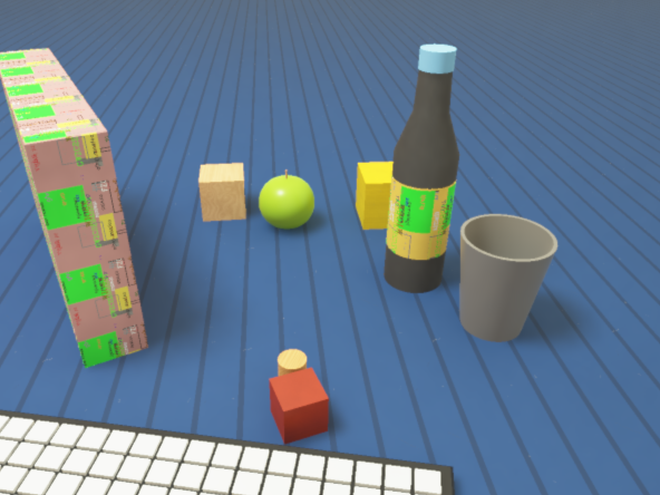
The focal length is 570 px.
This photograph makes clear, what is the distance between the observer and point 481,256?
0.465 meters

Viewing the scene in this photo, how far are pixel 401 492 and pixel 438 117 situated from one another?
30.0cm

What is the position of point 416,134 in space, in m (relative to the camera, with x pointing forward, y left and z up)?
(0.498, -0.076, 0.099)

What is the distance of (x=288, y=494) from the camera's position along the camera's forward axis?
35.9cm

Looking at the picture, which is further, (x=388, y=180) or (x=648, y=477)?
(x=388, y=180)

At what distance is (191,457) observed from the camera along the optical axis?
379mm

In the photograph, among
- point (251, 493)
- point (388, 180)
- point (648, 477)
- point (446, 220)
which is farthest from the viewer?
point (388, 180)

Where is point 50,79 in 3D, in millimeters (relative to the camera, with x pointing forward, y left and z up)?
(497, 247, 148)

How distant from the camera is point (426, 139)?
49.5 cm

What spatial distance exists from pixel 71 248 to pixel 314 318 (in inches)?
8.74

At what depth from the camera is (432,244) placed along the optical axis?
0.544 m

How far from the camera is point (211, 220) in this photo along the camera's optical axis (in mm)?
690

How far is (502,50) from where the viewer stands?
59.41 inches

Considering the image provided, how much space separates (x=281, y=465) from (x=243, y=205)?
37.3 centimetres

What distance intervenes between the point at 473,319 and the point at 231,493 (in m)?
0.257

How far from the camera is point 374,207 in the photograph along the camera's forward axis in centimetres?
66.6

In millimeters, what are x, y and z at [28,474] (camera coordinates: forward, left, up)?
(369, 196, -148)

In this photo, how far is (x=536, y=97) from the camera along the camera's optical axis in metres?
1.151

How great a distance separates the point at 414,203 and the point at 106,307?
27.9cm

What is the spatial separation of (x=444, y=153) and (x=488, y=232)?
86mm

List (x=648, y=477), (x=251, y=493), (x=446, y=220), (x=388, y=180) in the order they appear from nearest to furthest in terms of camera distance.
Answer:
1. (x=251, y=493)
2. (x=648, y=477)
3. (x=446, y=220)
4. (x=388, y=180)

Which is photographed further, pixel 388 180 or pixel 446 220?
pixel 388 180
